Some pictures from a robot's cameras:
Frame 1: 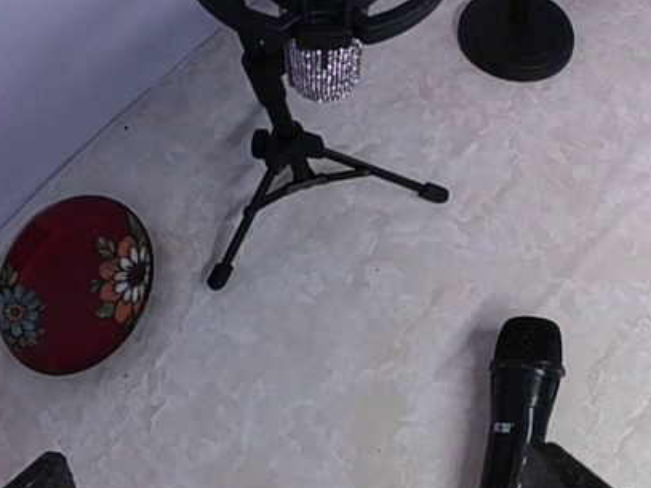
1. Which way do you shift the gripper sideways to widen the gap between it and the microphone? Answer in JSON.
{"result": "left"}
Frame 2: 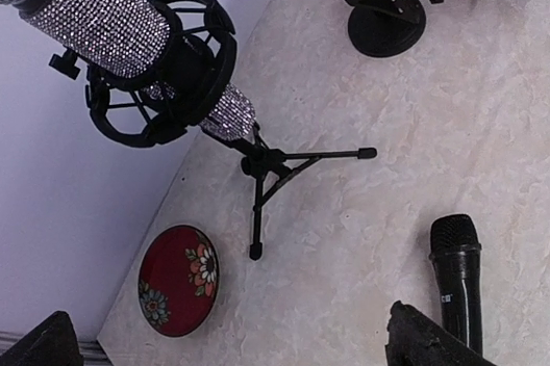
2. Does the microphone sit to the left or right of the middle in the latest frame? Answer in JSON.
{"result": "right"}
